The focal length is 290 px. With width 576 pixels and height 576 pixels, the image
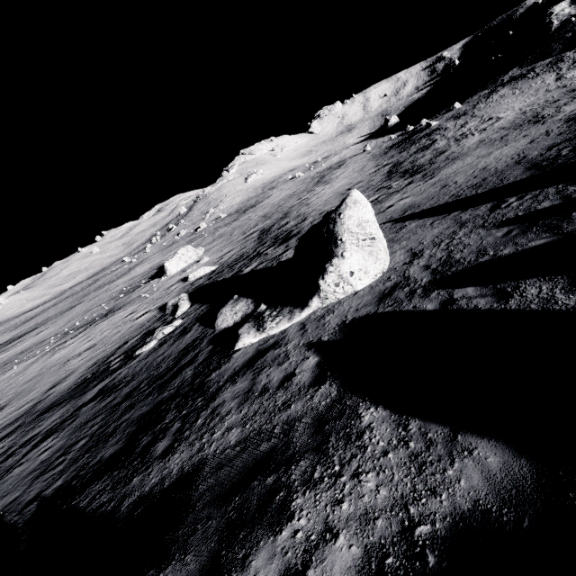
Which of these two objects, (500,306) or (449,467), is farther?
(500,306)

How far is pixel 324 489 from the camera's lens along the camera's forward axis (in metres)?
3.97

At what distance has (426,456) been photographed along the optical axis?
12.6ft

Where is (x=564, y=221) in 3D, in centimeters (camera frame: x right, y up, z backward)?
(679, 162, -706)

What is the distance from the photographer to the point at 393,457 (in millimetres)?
4000

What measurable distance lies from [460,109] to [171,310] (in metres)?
51.8

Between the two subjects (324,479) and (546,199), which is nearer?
(324,479)

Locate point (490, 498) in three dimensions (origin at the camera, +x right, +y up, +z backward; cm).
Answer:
(218, -226, -310)

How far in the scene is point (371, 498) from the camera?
3.63 metres

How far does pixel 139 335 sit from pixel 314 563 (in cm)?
1924

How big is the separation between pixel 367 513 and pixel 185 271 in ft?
106

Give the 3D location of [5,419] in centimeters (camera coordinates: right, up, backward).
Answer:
(-1629, -761, -1662)

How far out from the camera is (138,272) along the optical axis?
53.6 m

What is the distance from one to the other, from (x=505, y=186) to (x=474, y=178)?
3.79 m

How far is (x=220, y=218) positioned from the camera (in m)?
76.0

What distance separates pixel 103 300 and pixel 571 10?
91874 mm

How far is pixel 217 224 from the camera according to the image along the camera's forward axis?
6644cm

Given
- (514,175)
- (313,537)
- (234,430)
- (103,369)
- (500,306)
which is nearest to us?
(313,537)

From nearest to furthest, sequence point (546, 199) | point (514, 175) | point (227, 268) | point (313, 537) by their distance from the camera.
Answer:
point (313, 537) < point (546, 199) < point (514, 175) < point (227, 268)

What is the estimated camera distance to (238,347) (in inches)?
397

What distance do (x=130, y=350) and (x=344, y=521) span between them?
17.1 metres

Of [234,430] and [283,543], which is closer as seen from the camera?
[283,543]

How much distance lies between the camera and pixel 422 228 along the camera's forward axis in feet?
38.4
